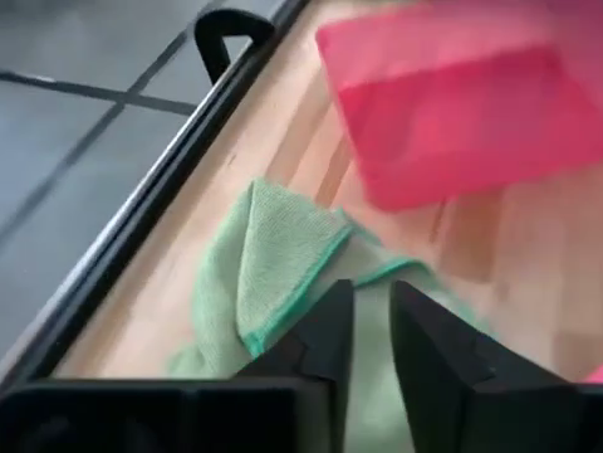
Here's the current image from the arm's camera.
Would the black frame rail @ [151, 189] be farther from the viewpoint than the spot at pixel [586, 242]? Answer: yes
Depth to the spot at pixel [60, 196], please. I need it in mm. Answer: I'd estimate 1663mm.
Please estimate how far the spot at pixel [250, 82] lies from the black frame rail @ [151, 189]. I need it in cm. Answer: The distance is about 16.9cm.
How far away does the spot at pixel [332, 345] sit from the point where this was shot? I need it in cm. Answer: Around 6.8cm.
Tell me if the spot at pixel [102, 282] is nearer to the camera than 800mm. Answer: yes
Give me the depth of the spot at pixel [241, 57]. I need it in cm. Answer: Roughly 46.9cm from the viewpoint.
